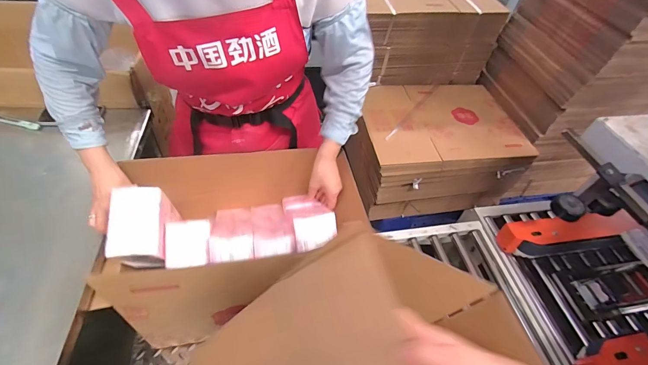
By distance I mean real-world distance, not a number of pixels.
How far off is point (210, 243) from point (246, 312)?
0.731 feet

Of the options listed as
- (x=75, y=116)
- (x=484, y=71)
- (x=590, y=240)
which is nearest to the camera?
(x=75, y=116)

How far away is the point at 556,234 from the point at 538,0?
1.03 m

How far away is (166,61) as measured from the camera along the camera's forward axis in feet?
1.68

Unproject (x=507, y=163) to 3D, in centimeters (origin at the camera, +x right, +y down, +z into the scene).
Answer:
(82.9, -8.4, 149.2)

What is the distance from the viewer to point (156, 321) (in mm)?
719

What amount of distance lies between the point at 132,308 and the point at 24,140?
21.79 inches

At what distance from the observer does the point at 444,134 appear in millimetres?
1523

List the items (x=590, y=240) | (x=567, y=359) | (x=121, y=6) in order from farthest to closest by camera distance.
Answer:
(x=590, y=240), (x=567, y=359), (x=121, y=6)

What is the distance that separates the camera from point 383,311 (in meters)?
0.35

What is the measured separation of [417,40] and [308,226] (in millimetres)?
1279

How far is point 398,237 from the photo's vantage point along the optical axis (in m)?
1.14

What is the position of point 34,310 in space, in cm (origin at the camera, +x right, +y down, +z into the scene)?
(-58.9, 26.1, 67.4)

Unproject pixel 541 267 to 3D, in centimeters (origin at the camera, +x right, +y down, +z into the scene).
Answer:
(74.8, 29.2, 114.2)

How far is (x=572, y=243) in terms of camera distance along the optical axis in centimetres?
119.2

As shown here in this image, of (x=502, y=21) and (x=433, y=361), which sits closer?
(x=433, y=361)

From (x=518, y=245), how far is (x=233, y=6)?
1.09 m

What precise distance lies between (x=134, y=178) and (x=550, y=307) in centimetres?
123.8

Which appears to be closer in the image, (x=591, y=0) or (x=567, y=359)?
(x=567, y=359)

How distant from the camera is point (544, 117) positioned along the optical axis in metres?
1.52

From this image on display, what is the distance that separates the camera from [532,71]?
4.979 feet

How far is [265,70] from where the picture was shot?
55.9 cm

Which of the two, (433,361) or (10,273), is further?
(10,273)
